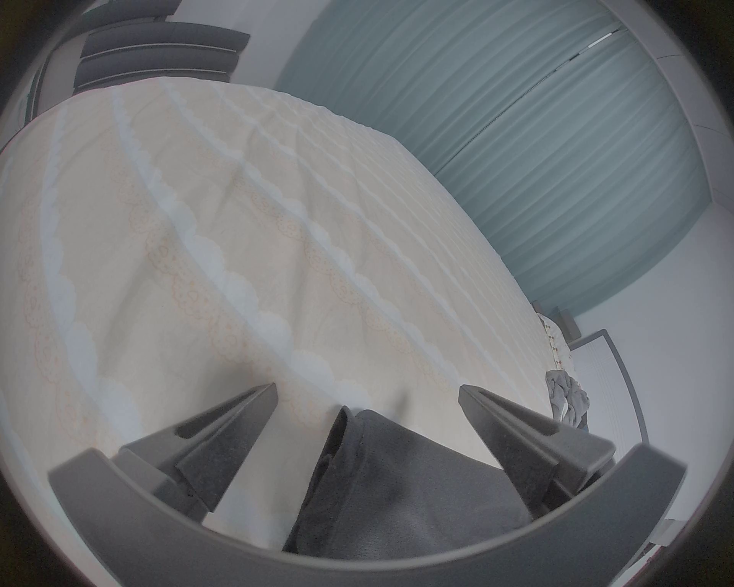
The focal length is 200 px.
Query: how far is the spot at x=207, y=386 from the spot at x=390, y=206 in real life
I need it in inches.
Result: about 11.2 in
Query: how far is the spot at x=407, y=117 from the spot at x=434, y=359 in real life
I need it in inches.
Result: about 62.9 in
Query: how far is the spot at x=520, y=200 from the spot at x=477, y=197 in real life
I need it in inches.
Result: about 12.4 in
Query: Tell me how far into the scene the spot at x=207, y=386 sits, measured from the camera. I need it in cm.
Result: about 6.5 cm
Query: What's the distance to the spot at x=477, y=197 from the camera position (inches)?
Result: about 47.0 in
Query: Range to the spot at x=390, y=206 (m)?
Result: about 0.274 m
